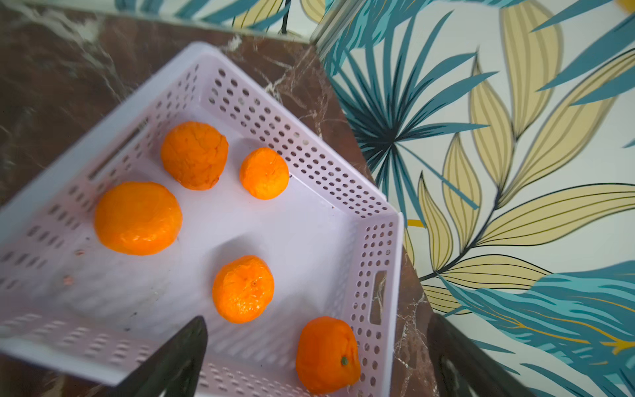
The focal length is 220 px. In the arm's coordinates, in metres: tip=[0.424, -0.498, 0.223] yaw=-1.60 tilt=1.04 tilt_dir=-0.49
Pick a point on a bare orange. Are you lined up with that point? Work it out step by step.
Bare orange: at (243, 282)
Going straight down, the gripper lands at: (214, 312)
Error right in the image: about 0.018 m
Error up in the image: about 0.026 m
Image right, in the arm's axes = (cos(yaw), sin(yaw)) = (cos(-1.60), sin(-1.60)) = (-0.029, -1.000)
Image up, in the arm's axes = (-sin(yaw), cos(yaw)) = (1.000, -0.029)
Move = error right * image right + error up * image up = 0.018 * (-0.029, -1.000) + 0.026 * (1.000, -0.029) = (0.025, -0.019) m
New position = tip + move = (0.424, -0.498) + (0.025, -0.019) = (0.449, -0.517) m
Distance to move = sqrt(0.025^2 + (-0.019)^2) = 0.031 m
Lined up (within 0.02 m)? 0.031 >= 0.02, so no
